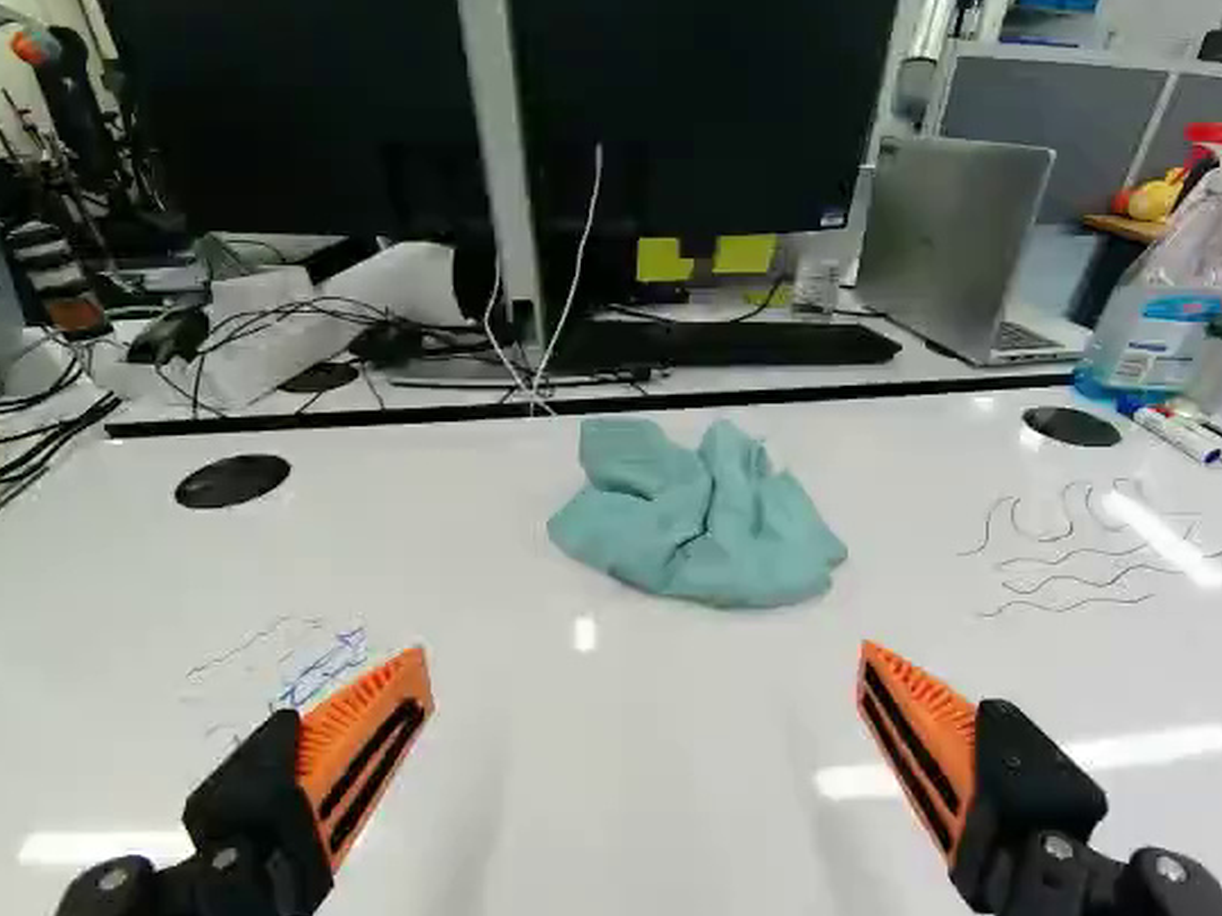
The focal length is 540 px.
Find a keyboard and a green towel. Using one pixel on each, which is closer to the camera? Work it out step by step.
Keyboard: pixel (592, 345), depth ~ 65.7 cm
Green towel: pixel (708, 527), depth ~ 38.9 cm
Depths: 38.9 < 65.7
Answer: green towel
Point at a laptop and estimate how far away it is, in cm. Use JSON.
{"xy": [955, 202], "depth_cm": 64.3}
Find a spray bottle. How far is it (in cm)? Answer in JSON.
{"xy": [1143, 352], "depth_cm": 56.8}
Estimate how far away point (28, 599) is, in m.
0.355
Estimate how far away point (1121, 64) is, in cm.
209.2
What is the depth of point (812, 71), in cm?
54.4
